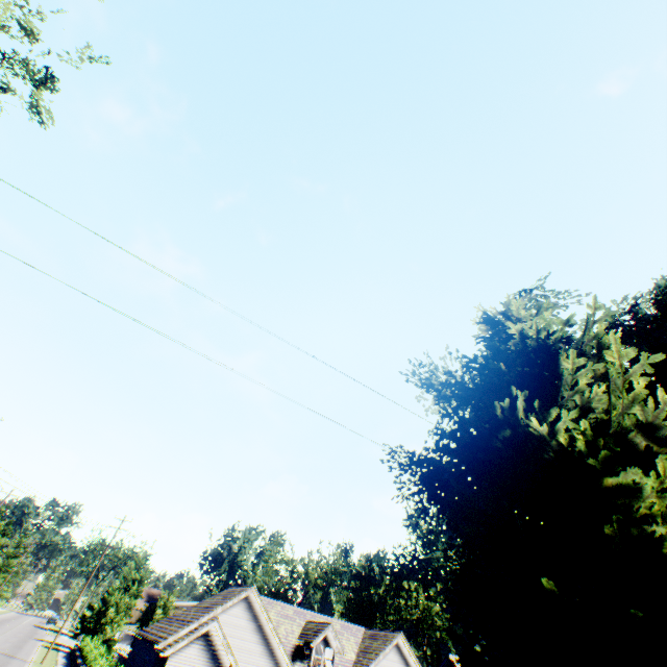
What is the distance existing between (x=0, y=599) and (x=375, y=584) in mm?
82541

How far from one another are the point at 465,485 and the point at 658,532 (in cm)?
523

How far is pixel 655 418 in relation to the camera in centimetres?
445

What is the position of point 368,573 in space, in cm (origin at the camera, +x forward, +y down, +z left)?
(7975, 5744, -835)

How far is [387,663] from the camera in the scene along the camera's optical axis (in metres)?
28.9

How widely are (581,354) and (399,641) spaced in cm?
3687

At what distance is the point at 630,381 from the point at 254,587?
96.5 feet

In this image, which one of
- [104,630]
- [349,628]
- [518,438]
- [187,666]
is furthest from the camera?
[104,630]

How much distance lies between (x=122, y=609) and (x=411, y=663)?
36415mm

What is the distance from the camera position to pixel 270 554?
77.6 m

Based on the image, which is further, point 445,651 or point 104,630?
point 104,630

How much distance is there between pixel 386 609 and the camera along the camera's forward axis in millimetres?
64438

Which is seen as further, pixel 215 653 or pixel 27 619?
pixel 27 619

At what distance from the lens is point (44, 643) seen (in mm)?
41156

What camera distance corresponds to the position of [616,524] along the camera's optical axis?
3393 millimetres

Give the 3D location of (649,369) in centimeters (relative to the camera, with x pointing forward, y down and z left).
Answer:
(441, 48, -418)

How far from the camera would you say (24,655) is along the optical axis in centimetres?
3162

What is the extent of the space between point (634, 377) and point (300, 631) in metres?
36.2

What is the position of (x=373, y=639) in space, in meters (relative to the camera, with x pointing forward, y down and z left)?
(31.27, 28.68, -3.76)

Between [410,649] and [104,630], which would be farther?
[104,630]

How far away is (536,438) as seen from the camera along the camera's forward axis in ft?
14.5

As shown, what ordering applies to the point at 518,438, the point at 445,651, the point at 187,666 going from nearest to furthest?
the point at 518,438 < the point at 445,651 < the point at 187,666

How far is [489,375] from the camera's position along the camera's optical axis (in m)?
6.29
